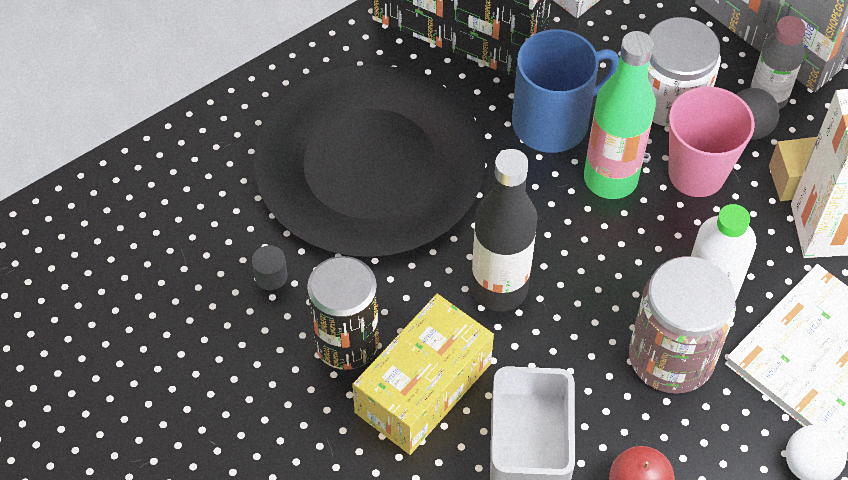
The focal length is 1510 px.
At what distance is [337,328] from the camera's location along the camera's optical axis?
1455 millimetres

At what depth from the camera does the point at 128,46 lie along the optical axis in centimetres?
284.0

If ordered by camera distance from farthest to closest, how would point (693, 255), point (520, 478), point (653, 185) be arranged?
1. point (653, 185)
2. point (693, 255)
3. point (520, 478)

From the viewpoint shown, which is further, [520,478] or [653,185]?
[653,185]

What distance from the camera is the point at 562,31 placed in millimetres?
1624

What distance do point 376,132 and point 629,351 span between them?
379mm

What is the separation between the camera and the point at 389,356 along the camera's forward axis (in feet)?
4.81

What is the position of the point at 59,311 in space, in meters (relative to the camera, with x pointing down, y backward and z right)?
(0.074, -1.567, -0.377)

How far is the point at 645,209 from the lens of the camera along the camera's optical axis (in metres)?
1.64

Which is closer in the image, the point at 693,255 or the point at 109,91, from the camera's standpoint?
the point at 693,255

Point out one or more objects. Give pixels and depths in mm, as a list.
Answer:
- bottle (504, 237): 1448 mm
- bin (532, 424): 1501 mm

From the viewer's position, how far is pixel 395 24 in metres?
1.76

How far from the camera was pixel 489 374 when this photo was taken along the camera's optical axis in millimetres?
1533

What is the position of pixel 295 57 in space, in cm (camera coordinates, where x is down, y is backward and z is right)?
(-21.0, -174.1, -14.8)

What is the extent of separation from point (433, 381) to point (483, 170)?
0.950 feet

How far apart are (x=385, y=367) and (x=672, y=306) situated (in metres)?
0.28

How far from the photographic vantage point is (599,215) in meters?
1.63

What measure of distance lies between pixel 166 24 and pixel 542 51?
54.34 inches
